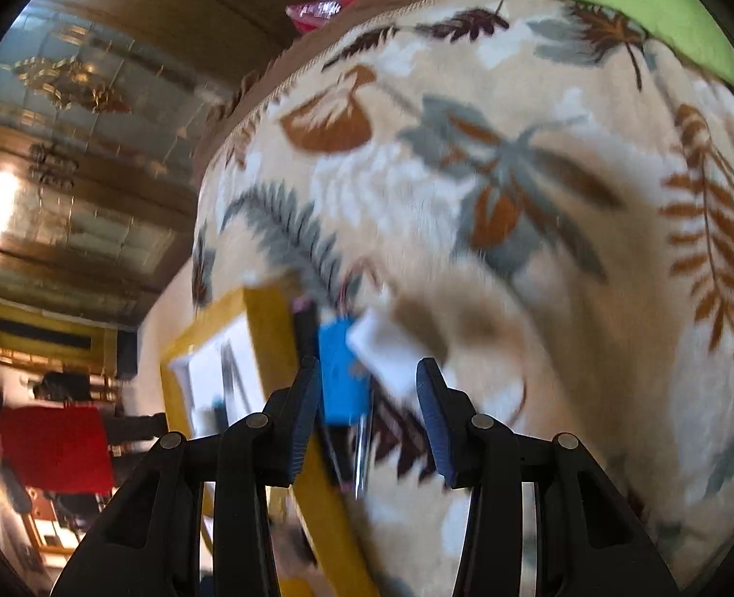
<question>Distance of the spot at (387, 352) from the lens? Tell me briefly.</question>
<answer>14.8 centimeters or so.</answer>
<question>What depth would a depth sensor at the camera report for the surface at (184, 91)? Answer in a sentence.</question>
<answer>The surface at (184, 91) sits about 64.2 centimeters away.</answer>
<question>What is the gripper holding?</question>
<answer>Nothing visible</answer>
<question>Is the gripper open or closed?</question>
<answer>The gripper is open.</answer>
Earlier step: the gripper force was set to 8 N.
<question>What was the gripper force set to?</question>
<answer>8 N</answer>
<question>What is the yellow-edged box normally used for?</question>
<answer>It is normally used for holding and storing things.</answer>
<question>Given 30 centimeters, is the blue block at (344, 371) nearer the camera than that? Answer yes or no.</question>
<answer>Yes.</answer>
